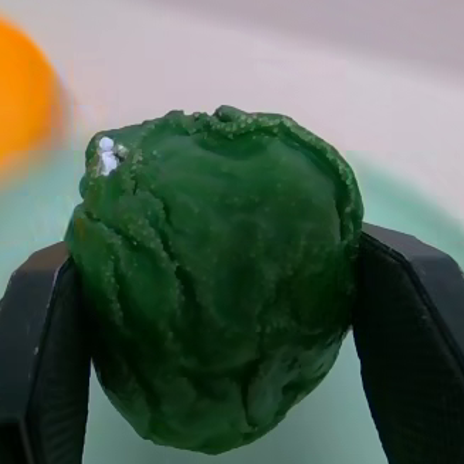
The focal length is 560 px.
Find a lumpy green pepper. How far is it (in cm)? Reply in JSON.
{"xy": [213, 233], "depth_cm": 7.5}
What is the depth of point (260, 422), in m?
0.09
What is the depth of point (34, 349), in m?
0.07
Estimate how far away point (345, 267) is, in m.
0.08
